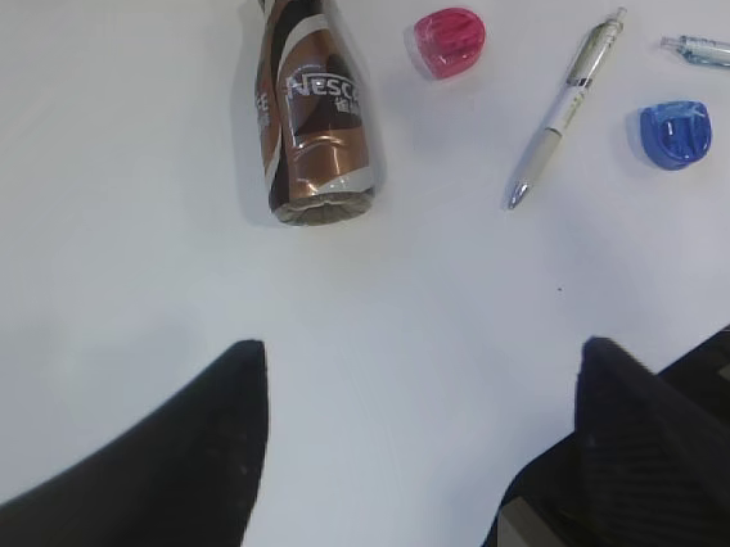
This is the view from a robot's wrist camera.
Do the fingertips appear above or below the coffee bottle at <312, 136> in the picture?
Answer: In the picture, the fingertips are below the coffee bottle at <312, 136>.
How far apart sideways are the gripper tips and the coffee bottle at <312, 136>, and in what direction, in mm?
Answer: Roughly 55mm left for the coffee bottle at <312, 136>.
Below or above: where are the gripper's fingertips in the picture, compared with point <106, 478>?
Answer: In the picture, the gripper's fingertips are above point <106, 478>.
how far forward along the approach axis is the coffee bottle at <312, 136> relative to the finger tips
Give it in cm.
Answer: 21.9cm in the pointing direction.
